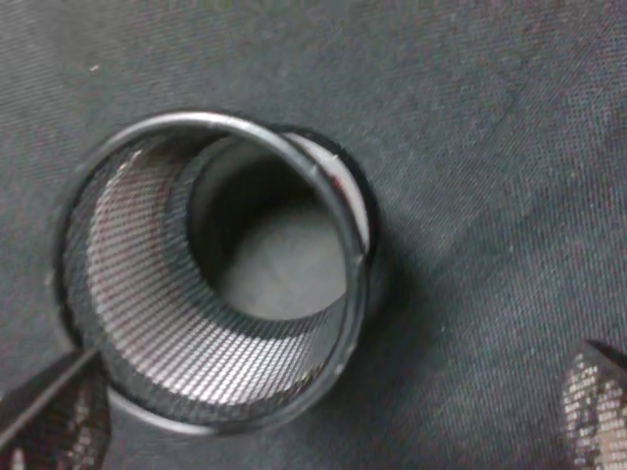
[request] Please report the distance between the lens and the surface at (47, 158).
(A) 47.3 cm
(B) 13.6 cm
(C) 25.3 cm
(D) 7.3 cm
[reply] C
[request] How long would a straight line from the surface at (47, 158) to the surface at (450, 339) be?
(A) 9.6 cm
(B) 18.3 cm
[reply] B
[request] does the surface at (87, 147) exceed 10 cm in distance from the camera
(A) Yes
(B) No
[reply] A
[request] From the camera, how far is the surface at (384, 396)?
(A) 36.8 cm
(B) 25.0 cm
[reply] B
